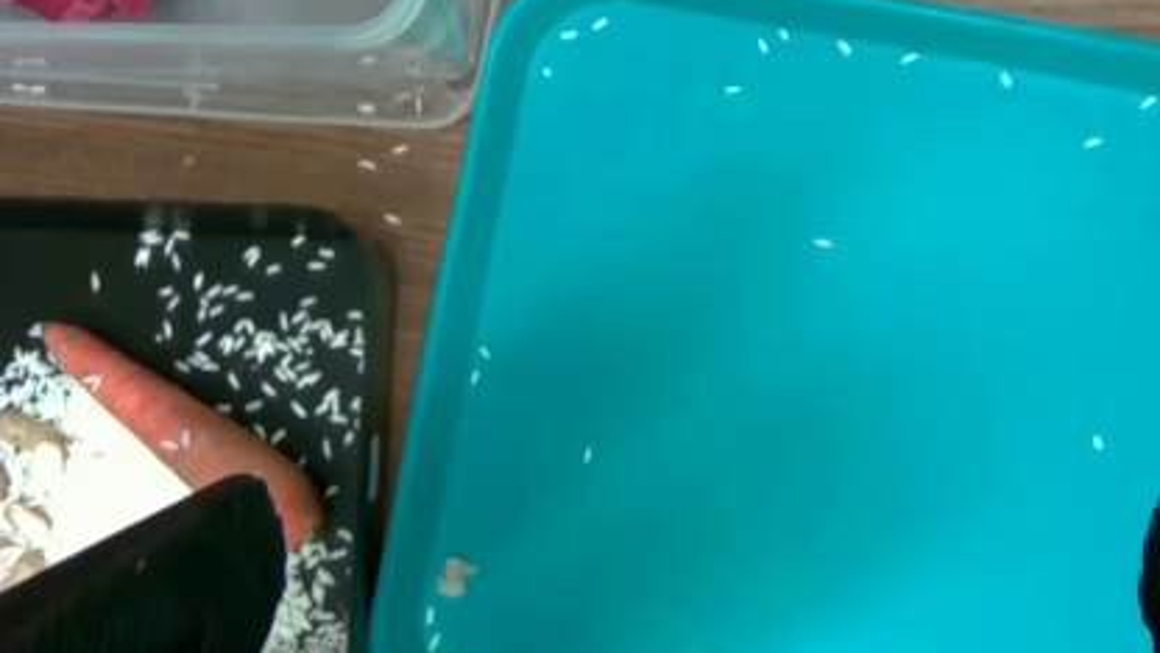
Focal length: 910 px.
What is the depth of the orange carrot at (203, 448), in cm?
34.6
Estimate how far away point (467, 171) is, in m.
0.336
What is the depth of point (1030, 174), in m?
0.344
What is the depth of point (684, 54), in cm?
35.2
